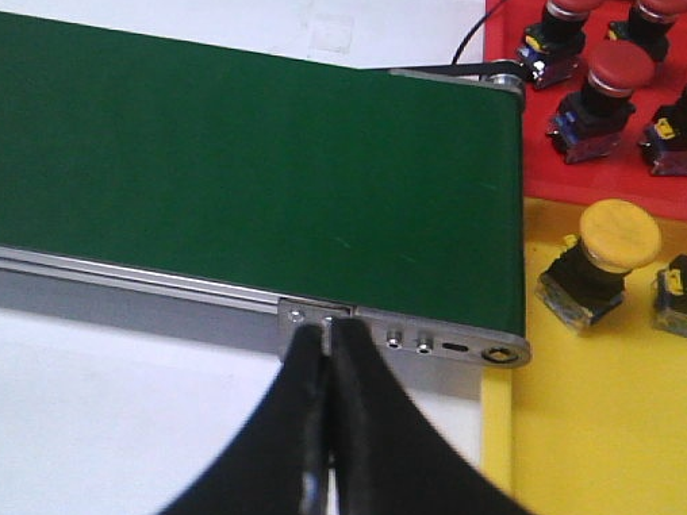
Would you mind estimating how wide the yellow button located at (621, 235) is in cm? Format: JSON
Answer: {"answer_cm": 3.7}
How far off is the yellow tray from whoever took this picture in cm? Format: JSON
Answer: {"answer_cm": 33.5}
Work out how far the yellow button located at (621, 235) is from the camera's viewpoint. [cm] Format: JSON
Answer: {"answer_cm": 31.4}
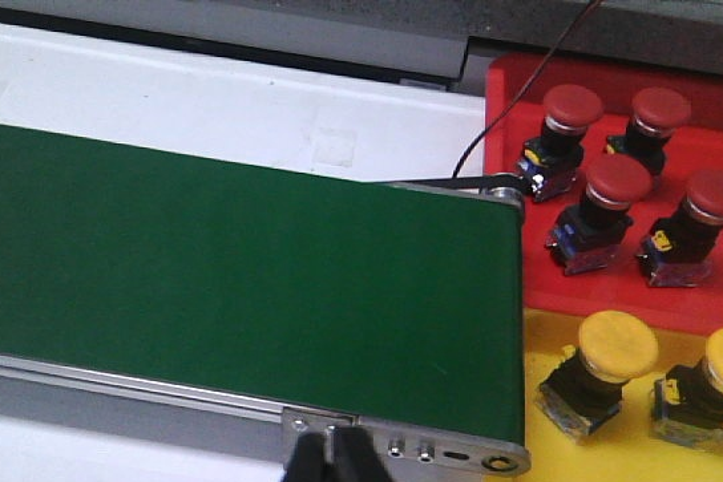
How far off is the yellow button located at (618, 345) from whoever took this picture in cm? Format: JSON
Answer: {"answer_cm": 31.4}
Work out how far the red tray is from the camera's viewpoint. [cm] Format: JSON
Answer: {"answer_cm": 52.3}
